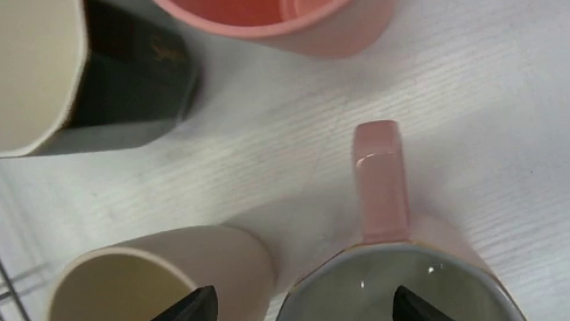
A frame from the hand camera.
### Right or left? Which way must the beige cup at x=117, y=286 be moved for it to appear horizontally centred in the photo? Return JSON.
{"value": "right"}

### Would the gripper's fingertips pass the beige cup at x=117, y=286 on a forward move of 2 cm? Return JSON.
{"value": false}

